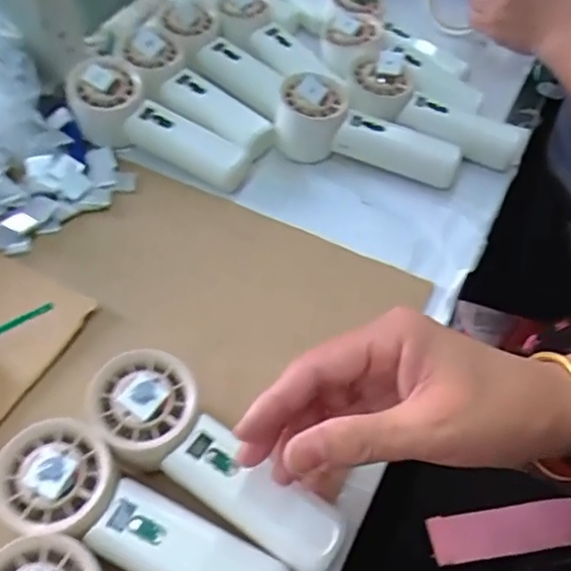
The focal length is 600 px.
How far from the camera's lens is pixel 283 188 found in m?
0.509

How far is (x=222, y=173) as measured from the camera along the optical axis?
488 millimetres

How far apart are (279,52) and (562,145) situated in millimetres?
282

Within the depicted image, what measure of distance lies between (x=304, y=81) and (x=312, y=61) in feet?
0.276

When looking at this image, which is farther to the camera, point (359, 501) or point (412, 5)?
point (412, 5)

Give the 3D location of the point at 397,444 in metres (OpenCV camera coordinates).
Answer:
(0.048, 0.068, 0.258)

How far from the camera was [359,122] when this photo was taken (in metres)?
0.502

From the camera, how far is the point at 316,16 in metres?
0.623

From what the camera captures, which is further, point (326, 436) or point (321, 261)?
point (321, 261)

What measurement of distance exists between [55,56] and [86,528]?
437 mm

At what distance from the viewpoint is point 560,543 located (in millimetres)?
422

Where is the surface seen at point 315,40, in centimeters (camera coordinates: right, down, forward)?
(2.8, -23.0, 56.7)

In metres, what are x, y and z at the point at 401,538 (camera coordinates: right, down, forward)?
(0.084, 0.183, 0.437)

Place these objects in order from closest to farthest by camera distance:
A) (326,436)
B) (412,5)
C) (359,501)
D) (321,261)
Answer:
(326,436) → (359,501) → (321,261) → (412,5)

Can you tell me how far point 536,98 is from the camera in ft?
1.921

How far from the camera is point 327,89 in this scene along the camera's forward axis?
1.651 feet

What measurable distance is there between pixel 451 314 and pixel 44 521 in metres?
0.285

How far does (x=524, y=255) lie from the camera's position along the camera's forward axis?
26.10 inches

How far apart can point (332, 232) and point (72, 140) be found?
0.762ft

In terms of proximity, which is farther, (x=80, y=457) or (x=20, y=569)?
(x=80, y=457)

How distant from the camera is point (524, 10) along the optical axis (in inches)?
22.43

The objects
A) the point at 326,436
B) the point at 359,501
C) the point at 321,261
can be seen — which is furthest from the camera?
the point at 321,261

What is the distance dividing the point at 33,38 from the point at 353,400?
454mm
